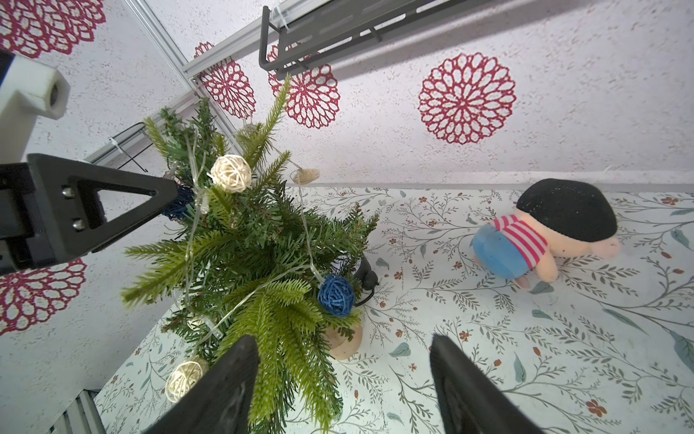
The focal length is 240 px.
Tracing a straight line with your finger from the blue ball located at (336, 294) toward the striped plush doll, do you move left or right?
right
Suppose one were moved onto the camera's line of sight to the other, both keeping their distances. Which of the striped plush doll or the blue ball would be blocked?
the striped plush doll
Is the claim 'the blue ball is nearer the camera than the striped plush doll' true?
yes
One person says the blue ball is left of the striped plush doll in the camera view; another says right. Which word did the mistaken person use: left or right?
right
